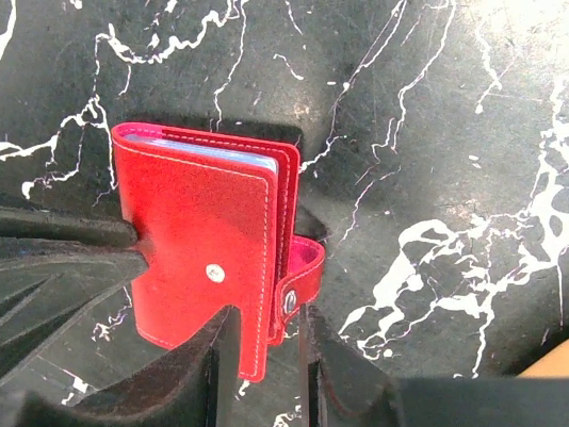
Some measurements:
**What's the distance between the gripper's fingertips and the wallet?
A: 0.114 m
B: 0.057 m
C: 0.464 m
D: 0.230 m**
B: 0.057 m

